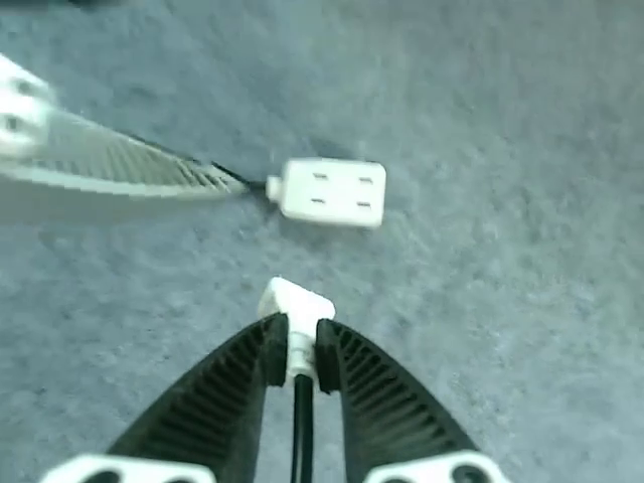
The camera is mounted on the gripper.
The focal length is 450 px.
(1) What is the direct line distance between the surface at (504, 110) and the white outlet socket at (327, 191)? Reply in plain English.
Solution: The segment joining the surface at (504, 110) and the white outlet socket at (327, 191) has a length of 114 millimetres.
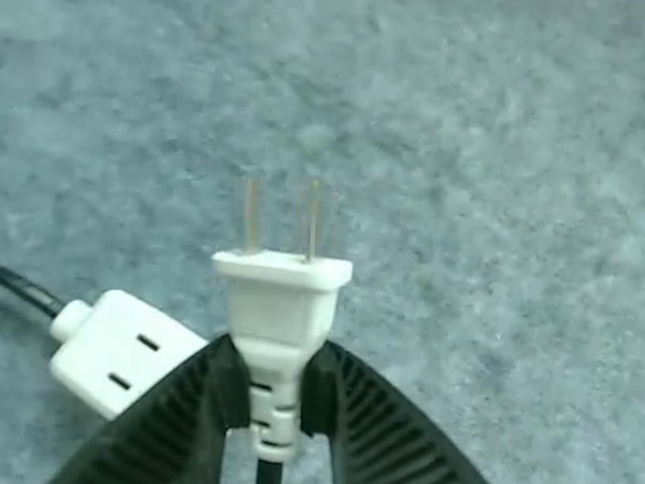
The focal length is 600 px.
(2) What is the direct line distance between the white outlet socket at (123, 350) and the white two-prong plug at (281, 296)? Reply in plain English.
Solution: The segment joining the white outlet socket at (123, 350) and the white two-prong plug at (281, 296) has a length of 56 millimetres.
